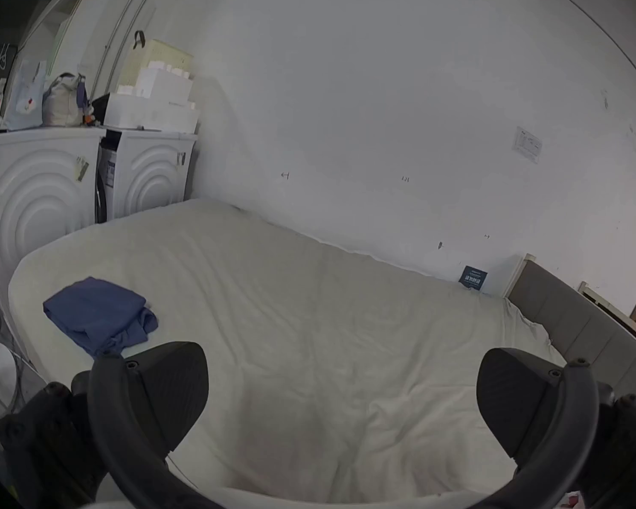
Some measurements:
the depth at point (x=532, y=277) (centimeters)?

101.0

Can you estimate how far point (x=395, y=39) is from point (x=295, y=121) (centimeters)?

76.1

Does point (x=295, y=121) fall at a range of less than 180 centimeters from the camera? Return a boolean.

true

